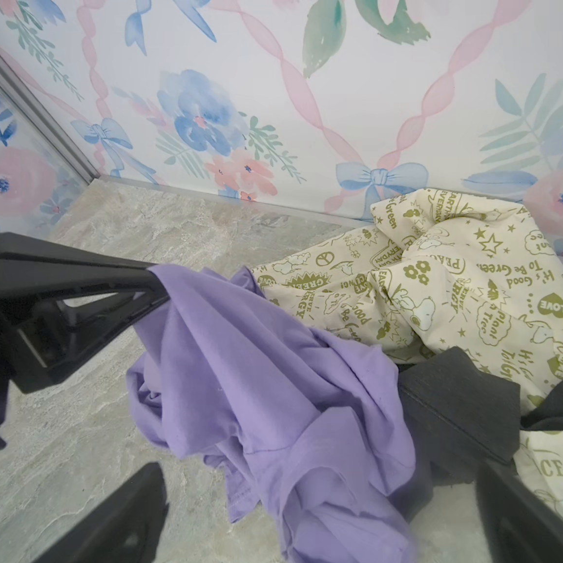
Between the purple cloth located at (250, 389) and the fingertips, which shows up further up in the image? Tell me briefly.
In the image, the purple cloth located at (250, 389) appears further up.
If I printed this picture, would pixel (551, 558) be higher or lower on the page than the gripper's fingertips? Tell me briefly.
In the picture, pixel (551, 558) appears lower than the gripper's fingertips.
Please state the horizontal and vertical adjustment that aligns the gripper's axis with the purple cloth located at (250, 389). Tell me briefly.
Move the gripper 1.7 in left and 2.3 in down.
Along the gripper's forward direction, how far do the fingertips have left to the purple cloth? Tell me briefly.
The purple cloth is 3.9 in ahead.
